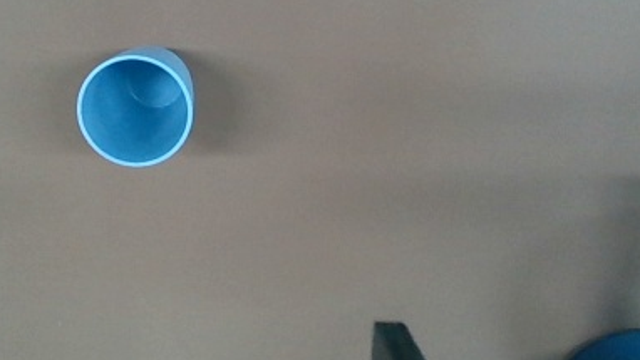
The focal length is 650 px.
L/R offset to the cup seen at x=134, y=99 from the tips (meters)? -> 0.064 m left.
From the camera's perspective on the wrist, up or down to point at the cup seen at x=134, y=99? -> Up.
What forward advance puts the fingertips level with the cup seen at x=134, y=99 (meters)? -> Approximately 0.376 m.
